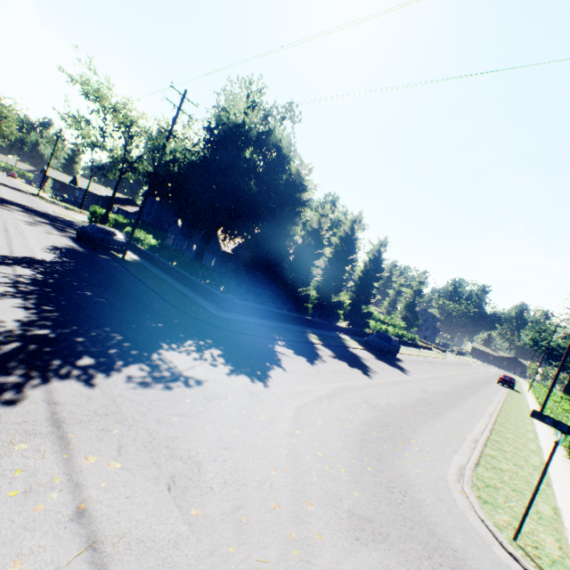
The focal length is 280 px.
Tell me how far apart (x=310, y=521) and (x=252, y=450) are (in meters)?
1.51

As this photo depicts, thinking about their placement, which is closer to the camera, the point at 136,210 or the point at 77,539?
the point at 77,539

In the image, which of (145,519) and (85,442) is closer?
(145,519)

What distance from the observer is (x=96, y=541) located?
2896 millimetres

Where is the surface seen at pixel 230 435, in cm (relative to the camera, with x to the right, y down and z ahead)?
(-104, 287, 541)

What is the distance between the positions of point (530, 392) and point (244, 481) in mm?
62483

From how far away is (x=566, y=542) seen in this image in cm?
619

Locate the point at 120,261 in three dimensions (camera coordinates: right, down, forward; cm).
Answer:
(-1064, -153, 1845)

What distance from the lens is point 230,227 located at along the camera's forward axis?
69.2ft

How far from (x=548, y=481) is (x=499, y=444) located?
191 centimetres

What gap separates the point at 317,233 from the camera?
2117cm

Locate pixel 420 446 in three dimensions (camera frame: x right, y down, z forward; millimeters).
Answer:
(4036, 4803, 8469)

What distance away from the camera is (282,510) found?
418 cm

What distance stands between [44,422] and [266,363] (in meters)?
6.83

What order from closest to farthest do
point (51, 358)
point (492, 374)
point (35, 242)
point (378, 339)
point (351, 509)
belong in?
point (351, 509) < point (51, 358) < point (35, 242) < point (378, 339) < point (492, 374)

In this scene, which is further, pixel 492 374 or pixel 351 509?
pixel 492 374

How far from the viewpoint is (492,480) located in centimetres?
784

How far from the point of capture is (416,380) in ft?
60.6

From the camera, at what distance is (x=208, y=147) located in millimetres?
16797

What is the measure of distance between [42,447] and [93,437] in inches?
23.7

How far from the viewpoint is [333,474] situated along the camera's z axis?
5.49 metres

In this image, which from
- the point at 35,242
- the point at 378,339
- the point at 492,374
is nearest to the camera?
the point at 35,242

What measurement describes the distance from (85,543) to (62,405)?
2373 millimetres
